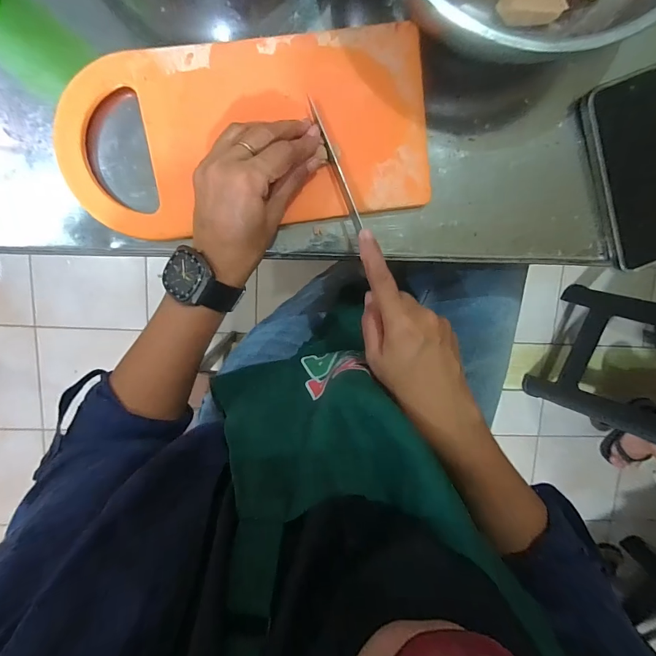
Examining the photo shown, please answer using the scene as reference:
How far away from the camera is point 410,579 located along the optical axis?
0.630ft

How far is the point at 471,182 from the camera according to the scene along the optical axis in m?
0.330

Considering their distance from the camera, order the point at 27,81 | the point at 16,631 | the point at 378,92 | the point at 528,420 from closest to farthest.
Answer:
the point at 16,631 < the point at 378,92 < the point at 27,81 < the point at 528,420

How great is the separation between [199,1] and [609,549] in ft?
5.989

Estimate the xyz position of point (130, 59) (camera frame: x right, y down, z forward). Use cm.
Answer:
(-15.5, -21.1, 28.7)

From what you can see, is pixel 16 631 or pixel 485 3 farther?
pixel 485 3

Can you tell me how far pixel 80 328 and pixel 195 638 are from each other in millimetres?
1086

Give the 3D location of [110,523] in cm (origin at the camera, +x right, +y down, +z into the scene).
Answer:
(-11.7, 10.5, 19.5)

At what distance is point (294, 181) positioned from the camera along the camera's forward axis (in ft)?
0.961

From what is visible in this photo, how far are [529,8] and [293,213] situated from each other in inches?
9.92

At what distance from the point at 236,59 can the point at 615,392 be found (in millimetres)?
1339

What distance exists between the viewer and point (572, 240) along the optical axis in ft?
1.147

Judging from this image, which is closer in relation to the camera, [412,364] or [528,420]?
[412,364]

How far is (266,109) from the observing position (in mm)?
301

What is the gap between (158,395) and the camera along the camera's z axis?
0.994ft

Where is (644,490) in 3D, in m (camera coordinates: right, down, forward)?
(0.996, 0.511, 1.148)

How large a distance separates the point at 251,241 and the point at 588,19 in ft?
1.107

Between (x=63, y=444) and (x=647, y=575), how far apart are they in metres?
1.719

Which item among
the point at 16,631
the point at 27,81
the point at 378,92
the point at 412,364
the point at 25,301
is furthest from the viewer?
the point at 25,301

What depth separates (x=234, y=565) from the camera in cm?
18.8

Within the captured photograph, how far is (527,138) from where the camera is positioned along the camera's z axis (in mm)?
327

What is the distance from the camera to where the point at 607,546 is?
1.289 m

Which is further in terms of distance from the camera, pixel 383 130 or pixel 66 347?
pixel 66 347
